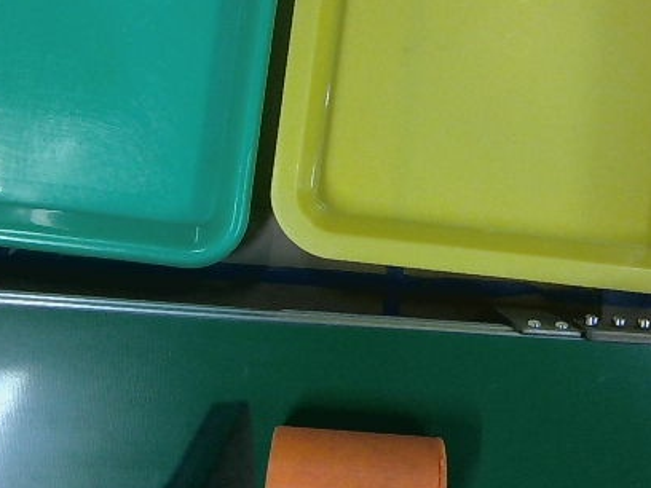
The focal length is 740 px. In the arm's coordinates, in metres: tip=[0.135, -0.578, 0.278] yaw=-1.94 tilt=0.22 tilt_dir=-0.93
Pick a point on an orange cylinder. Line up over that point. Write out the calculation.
Orange cylinder: at (334, 480)
Going straight down, the gripper lands at: (383, 281)
Gap right in the image ≈ -0.030 m
Gap up in the image ≈ -0.083 m
Image right, in the arm's axes = (cos(yaw), sin(yaw)) = (cos(-1.94), sin(-1.94)) = (-0.361, -0.933)
Image up, in the arm's axes = (-sin(yaw), cos(yaw)) = (0.933, -0.361)
Move = gap right * image right + gap up * image up = -0.030 * (-0.361, -0.933) + (-0.083) * (0.933, -0.361) = (-0.067, 0.058) m
New position = tip + move = (0.135, -0.578) + (-0.067, 0.058) = (0.068, -0.520) m
Length of the move = sqrt((-0.067)^2 + 0.058^2) = 0.089 m
Lined up already (within 0.02 m)? 0.089 >= 0.02, so no
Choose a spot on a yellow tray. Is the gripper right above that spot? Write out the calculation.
Yellow tray: at (520, 47)
Going straight down, the gripper lands at: (383, 281)
Gap right in the image ≈ 0.084 m
Gap up in the image ≈ 0.138 m
Image right, in the arm's axes = (cos(yaw), sin(yaw)) = (cos(-1.94), sin(-1.94)) = (-0.361, -0.933)
Image up, in the arm's axes = (-sin(yaw), cos(yaw)) = (0.933, -0.361)
Move = gap right * image right + gap up * image up = 0.084 * (-0.361, -0.933) + 0.138 * (0.933, -0.361) = (0.098, -0.128) m
New position = tip + move = (0.135, -0.578) + (0.098, -0.128) = (0.233, -0.706) m
Length of the move = sqrt(0.098^2 + (-0.128)^2) = 0.161 m
Lined up (within 0.02 m)? 0.161 >= 0.02, so no
